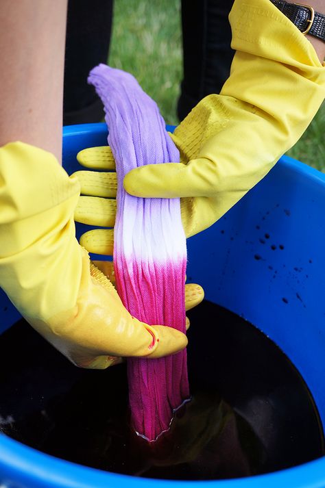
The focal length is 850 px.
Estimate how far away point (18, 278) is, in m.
0.896
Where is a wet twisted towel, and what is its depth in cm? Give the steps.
Position in the image: (146, 248)
Endpoints: (129, 75), (162, 431)
Apparent size = √((162 - 129)² + (431 - 75)²) = 358 px
True size ≈ 46.0 cm
Depth = focal length · true size / apparent size = 850 · 46.0 / 358 = 109.2 cm
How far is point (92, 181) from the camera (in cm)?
113.9
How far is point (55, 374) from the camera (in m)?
1.239
